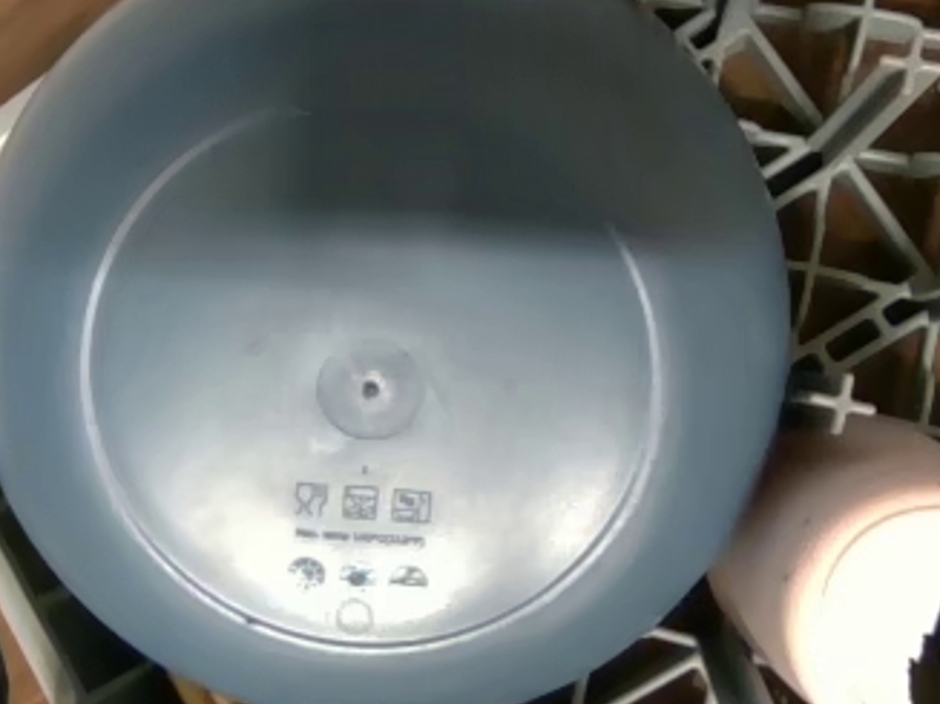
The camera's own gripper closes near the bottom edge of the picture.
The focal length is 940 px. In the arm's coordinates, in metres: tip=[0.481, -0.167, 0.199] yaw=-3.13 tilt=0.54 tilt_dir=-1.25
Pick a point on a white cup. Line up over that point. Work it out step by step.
White cup: at (886, 527)
Going straight down, the gripper lands at: (535, 546)
Offset right in the image: about 0.068 m
Offset up in the image: about 0.006 m
Image right, in the arm's axes = (cos(yaw), sin(yaw)) = (cos(-3.13), sin(-3.13)) = (-1.000, -0.012)
Image up, in the arm's axes = (-sin(yaw), cos(yaw)) = (0.012, -1.000)
Move = offset right * image right + offset up * image up = 0.068 * (-1.000, -0.012) + 0.006 * (0.012, -1.000) = (-0.068, -0.007) m
New position = tip + move = (0.481, -0.167) + (-0.068, -0.007) = (0.413, -0.174) m
Distance to move = sqrt((-0.068)^2 + (-0.007)^2) = 0.068 m
Lined up before moving (within 0.02 m)? 0.068 >= 0.02, so no
